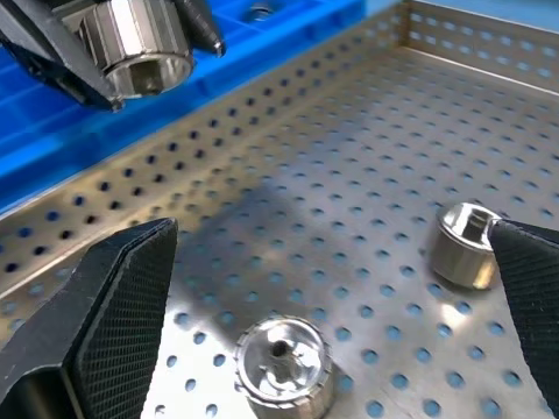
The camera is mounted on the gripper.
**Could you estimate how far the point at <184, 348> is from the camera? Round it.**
8 in.

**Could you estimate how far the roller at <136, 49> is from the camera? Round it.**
5 in.

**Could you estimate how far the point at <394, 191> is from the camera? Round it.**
10 in.

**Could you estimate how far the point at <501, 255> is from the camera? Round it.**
4 in.

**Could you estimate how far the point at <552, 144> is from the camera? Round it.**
10 in.

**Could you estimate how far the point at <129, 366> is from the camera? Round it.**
3 in.

